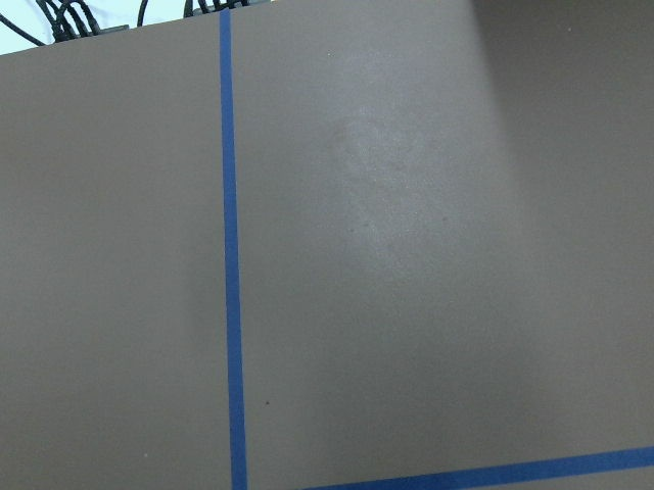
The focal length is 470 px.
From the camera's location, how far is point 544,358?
0.30 m

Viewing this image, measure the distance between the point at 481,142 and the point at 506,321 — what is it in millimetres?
136

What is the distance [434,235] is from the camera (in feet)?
1.10

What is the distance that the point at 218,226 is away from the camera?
1.173ft

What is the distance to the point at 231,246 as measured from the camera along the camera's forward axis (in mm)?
350

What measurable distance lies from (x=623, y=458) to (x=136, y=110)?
17.10 inches

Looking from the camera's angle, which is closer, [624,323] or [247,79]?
[624,323]

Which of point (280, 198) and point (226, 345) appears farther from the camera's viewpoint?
point (280, 198)

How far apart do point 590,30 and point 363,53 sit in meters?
0.18

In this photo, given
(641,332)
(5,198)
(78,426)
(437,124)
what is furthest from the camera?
(5,198)

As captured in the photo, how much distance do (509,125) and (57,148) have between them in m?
0.37

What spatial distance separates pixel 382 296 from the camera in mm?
324

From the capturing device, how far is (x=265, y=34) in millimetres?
417

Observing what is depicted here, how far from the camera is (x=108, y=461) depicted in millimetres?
307

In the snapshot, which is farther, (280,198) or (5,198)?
(5,198)

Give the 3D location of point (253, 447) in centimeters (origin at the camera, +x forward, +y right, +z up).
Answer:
(30.0, -4.7, -13.0)

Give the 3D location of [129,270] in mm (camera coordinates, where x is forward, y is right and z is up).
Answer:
(354, -149, -20)

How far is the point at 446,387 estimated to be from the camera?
0.30 metres

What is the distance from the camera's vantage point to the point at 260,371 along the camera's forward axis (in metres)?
0.32

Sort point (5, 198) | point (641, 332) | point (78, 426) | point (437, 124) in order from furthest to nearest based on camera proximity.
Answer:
point (5, 198), point (437, 124), point (78, 426), point (641, 332)

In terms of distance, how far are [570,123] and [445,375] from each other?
0.21 metres

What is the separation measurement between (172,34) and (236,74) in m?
0.08

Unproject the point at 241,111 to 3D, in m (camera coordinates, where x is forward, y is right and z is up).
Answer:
(0.392, -0.071, 0.109)
